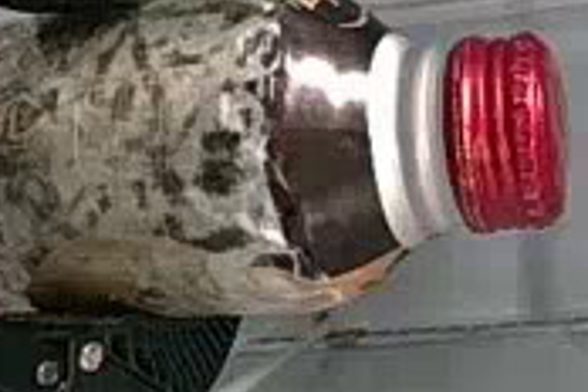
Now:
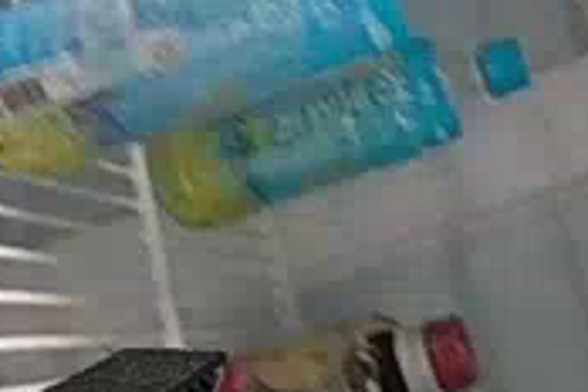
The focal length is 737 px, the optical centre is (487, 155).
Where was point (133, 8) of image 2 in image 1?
out of view
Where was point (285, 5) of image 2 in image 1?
out of view
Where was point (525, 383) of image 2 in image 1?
[571, 200]
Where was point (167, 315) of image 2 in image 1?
hidden
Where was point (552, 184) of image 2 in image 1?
out of view
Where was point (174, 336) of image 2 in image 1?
hidden
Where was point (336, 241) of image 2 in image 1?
out of view
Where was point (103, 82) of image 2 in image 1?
out of view
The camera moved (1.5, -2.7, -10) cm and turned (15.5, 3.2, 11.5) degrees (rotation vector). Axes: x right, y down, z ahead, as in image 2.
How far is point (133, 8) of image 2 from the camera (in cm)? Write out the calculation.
In image 1: out of view, so can't triangulate
Estimated depth ≈ 25.7 cm
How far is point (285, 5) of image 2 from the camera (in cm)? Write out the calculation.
In image 1: out of view, so can't triangulate
Estimated depth ≈ 25.2 cm
